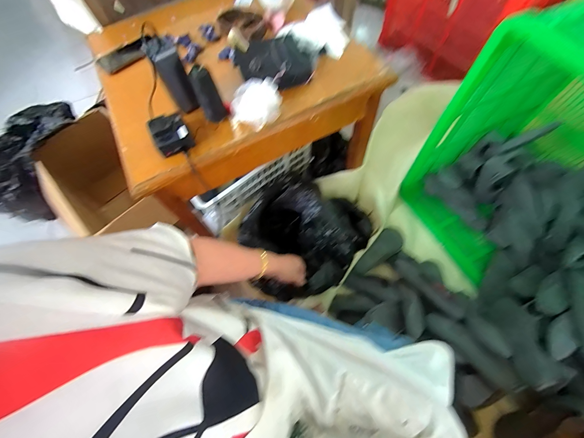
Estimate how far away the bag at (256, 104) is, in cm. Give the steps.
Opposite edges: (256, 78), (256, 131)
Real size: about 10.7 cm
Size in pixels = 131 - 78 = 53 px
Focal length: about 250 px
Distance from the camera = focal length * real size / size in pixels = 250 * 10.7 / 53 = 50.5 cm
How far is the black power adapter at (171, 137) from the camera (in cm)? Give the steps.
Opposite edges: (160, 115), (177, 154)
Real size: about 8.3 cm
Size in pixels = sqrt((177 - 160)^2 + (154 - 115)^2) = 43 px
Distance from the camera = focal length * real size / size in pixels = 250 * 8.3 / 43 = 48.3 cm
